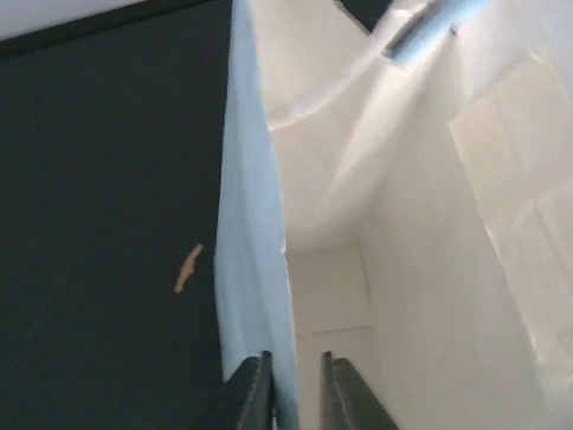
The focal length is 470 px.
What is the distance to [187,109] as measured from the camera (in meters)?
0.399

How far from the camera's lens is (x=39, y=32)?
0.416 metres

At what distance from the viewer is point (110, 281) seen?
34.0 centimetres

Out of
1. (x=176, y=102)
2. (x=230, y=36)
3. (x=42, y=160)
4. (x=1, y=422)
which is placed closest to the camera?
(x=1, y=422)

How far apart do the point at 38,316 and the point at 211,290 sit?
4.78 inches

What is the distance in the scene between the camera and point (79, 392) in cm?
31.1

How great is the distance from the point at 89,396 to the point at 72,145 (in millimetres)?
195

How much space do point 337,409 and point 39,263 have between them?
0.329 meters

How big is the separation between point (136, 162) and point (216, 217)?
0.262ft

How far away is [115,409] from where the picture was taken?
12.16 inches

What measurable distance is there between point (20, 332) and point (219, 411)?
312mm

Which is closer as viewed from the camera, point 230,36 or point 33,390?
point 33,390

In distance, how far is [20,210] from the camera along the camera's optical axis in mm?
353

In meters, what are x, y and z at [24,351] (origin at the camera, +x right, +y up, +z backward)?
(-0.180, -0.093, -0.317)

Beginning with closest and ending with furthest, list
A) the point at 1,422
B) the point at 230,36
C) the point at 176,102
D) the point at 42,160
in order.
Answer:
the point at 1,422 < the point at 42,160 < the point at 176,102 < the point at 230,36

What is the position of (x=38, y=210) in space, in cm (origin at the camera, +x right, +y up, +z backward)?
(-18.9, 0.4, -35.4)

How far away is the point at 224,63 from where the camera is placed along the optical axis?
421 mm

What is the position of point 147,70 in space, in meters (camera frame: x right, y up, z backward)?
(-0.122, 0.127, -0.410)

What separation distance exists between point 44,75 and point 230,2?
18.1 centimetres

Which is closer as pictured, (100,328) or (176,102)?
(100,328)

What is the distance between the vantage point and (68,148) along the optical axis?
14.79 inches

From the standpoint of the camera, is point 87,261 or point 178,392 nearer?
point 178,392

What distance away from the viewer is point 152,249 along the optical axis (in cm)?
35.2
